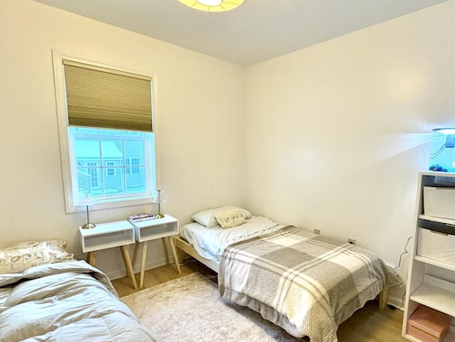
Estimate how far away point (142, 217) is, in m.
2.763
